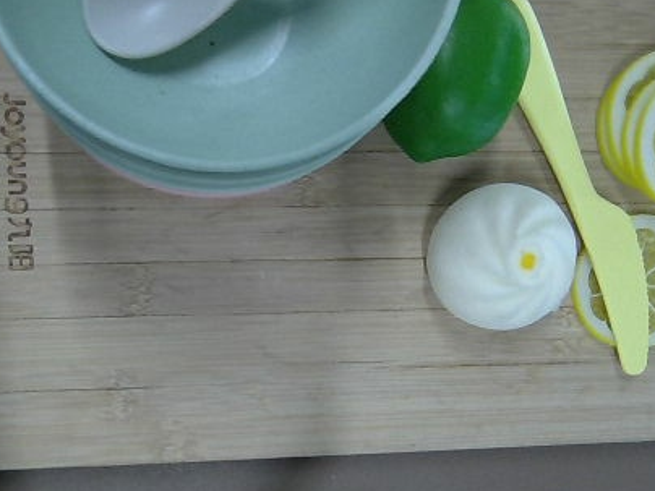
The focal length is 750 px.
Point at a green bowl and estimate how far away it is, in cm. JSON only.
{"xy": [218, 26], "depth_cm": 25.2}
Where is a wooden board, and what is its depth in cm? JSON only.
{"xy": [201, 367], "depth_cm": 32.0}
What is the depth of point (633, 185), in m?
0.326
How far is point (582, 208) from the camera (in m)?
0.320
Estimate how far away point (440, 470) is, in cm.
35.1
